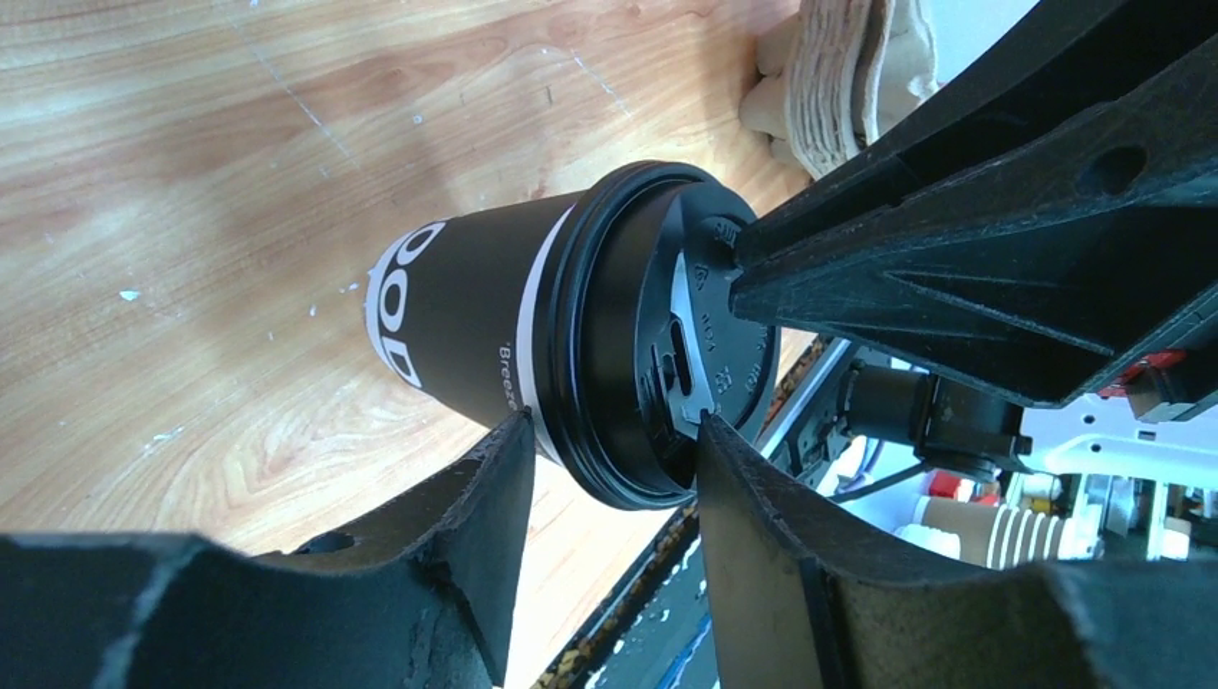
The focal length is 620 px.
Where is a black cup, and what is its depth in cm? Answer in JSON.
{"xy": [547, 302], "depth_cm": 13.3}
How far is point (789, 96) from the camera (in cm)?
32.7
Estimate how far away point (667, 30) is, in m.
0.312
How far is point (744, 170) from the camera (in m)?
0.382
